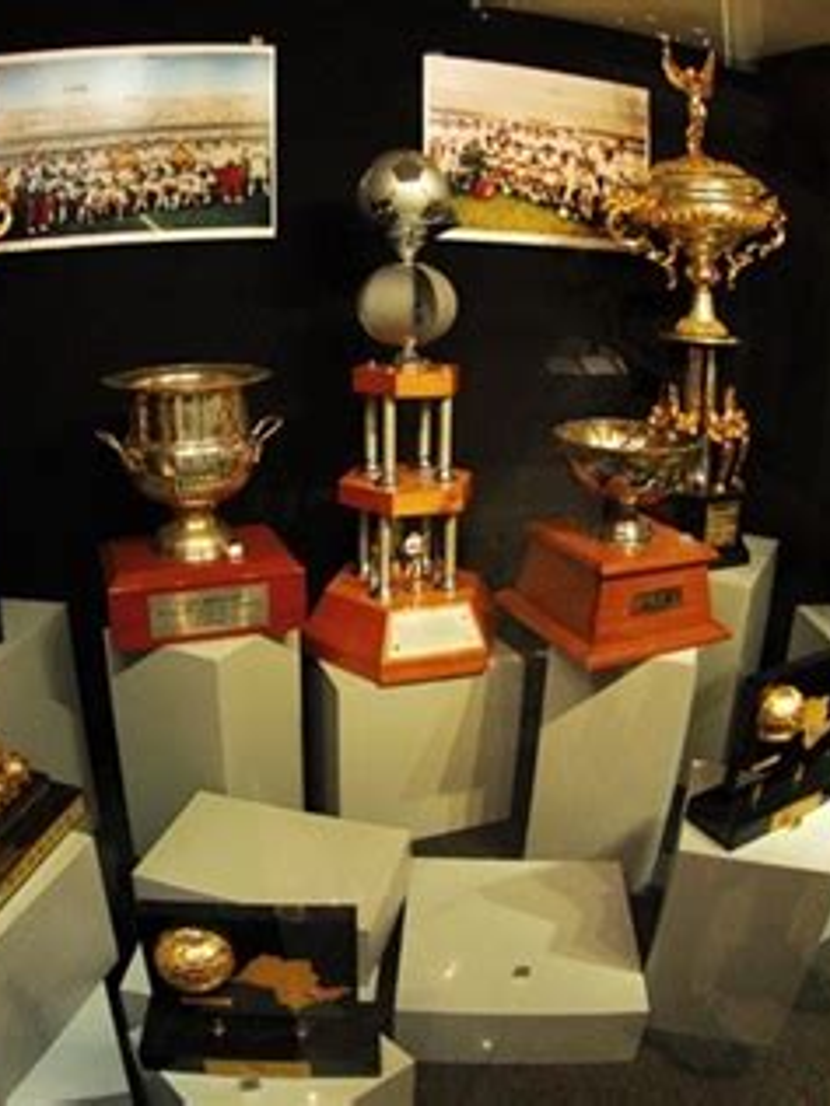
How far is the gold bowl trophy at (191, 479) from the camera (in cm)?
99.8
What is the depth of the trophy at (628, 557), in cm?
89.4
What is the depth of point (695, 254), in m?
0.653
